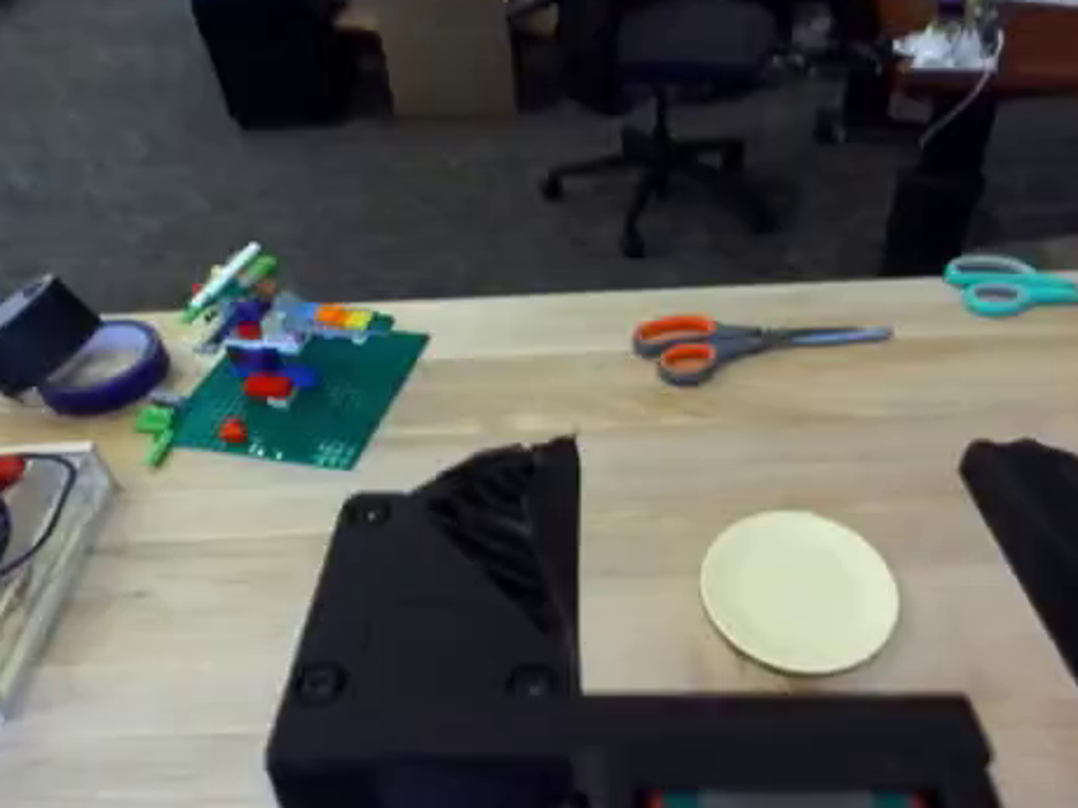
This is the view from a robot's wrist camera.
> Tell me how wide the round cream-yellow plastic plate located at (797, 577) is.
11.3cm
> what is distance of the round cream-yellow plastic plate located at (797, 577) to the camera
52.0cm
